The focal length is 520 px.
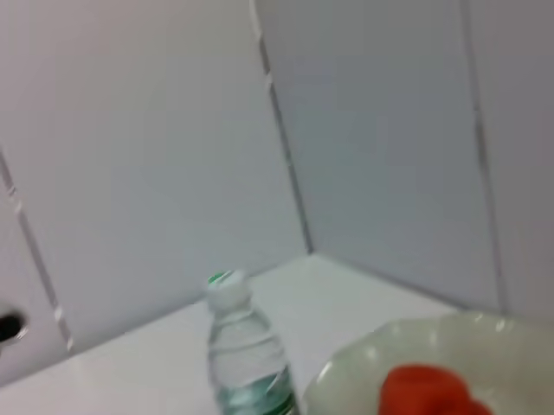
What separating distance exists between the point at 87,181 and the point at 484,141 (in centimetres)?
54.0

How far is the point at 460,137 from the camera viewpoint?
0.531 metres

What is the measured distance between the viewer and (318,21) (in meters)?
0.673

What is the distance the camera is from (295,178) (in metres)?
0.884

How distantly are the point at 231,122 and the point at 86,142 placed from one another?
0.217 metres

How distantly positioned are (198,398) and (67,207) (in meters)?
0.354

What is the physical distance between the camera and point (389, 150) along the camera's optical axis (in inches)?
25.07

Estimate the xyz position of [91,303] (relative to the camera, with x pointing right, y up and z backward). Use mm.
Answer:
(-286, -142, -788)

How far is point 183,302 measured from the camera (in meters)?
0.844

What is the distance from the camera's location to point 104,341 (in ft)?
2.620

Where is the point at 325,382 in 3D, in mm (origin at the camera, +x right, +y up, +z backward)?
(36, -147, -446)

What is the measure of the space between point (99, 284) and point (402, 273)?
0.445 metres

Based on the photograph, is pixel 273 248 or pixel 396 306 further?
pixel 273 248

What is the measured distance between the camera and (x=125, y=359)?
2.318ft

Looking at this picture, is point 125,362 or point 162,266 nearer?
point 125,362

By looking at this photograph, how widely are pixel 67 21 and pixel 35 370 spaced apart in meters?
0.494

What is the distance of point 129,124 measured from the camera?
773 mm

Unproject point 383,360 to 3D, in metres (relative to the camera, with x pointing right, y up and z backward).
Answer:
(0.090, -0.137, -0.476)

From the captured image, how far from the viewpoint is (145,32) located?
76.0 centimetres

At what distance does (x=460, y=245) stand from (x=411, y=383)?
0.233 m

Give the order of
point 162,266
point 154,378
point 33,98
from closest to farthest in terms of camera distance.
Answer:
point 154,378
point 33,98
point 162,266

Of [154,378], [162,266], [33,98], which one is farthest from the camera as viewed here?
[162,266]

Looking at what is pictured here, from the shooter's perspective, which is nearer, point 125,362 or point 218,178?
point 125,362
